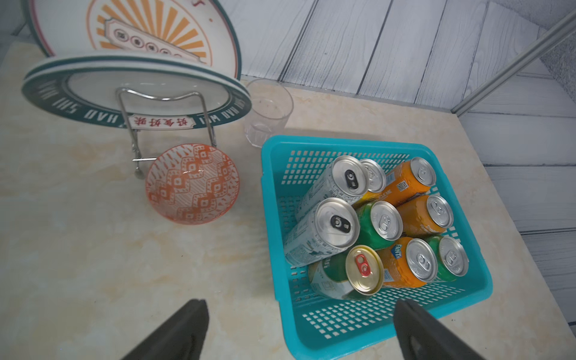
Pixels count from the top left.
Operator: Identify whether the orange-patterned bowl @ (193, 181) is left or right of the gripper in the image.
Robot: left
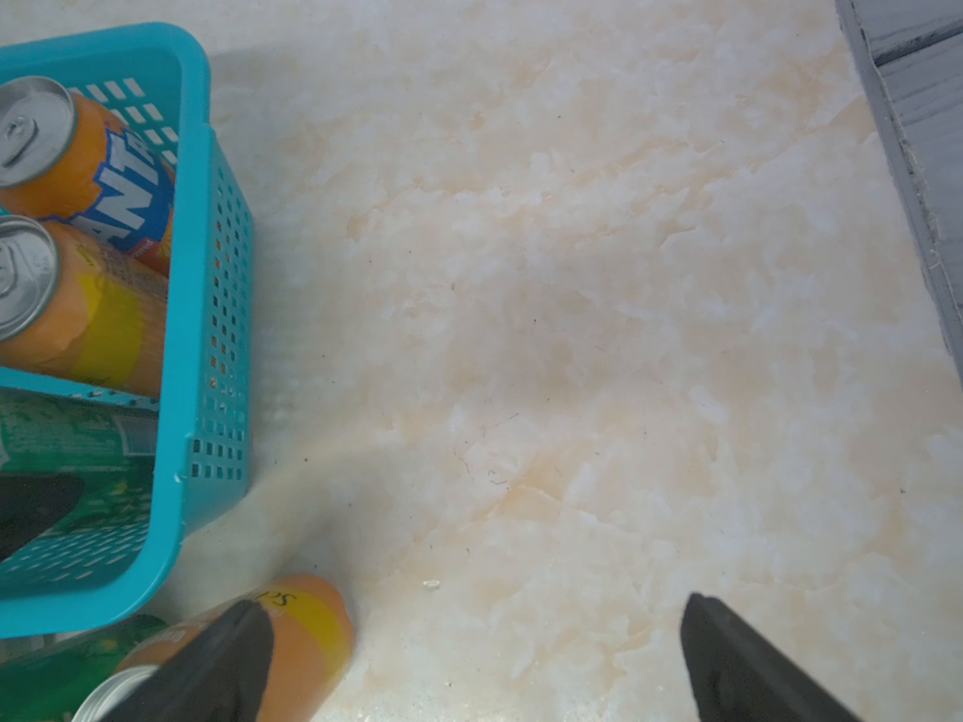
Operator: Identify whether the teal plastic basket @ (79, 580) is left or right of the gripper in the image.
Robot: left
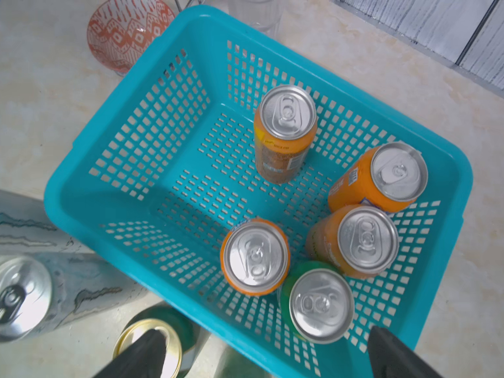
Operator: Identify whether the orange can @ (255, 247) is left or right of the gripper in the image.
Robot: left
